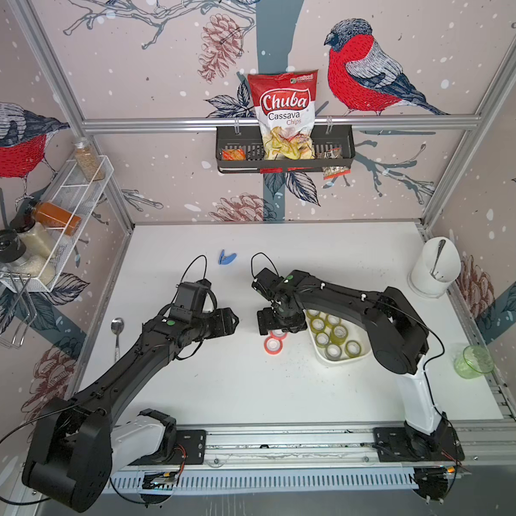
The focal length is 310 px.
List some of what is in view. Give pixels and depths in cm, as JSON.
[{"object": "Chuba cassava chips bag", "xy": [284, 100], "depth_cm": 81.5}, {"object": "glass spice jar", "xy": [91, 165], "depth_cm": 86.7}, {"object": "blue tape cutter", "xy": [224, 259], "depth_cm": 109.4}, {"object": "metal spoon", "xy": [118, 324], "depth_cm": 93.3}, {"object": "orange sauce bottle", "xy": [47, 214], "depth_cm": 72.3}, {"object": "aluminium base rail", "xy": [225, 446], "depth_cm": 76.0}]
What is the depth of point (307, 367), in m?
0.872
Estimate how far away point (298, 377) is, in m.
0.852
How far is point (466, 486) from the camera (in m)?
0.693
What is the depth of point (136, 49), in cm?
80.7
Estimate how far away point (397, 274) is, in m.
1.074
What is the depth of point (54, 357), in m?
0.846
